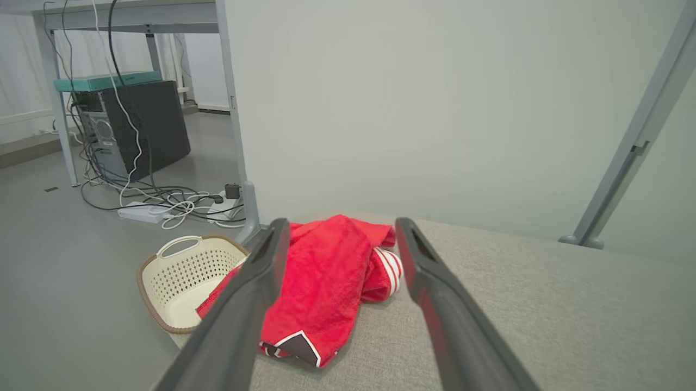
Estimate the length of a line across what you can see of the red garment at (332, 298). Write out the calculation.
Physical size ~ 14.9 cm
Opposite edges: (314, 364), (354, 219)
Apparent size = sqrt((354 - 314)**2 + (364 - 219)**2) = 150 px
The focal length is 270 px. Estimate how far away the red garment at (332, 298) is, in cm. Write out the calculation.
Depth = focal length * physical size / apparent size = 270 * 14.9 / 150 = 26.8 cm
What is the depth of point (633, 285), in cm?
34.1
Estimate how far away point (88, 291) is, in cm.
78.0
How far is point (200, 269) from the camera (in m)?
0.786
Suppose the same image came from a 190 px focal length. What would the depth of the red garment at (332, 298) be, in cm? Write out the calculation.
Depth = focal length * physical size / apparent size = 190 * 14.9 / 150 = 18.9 cm
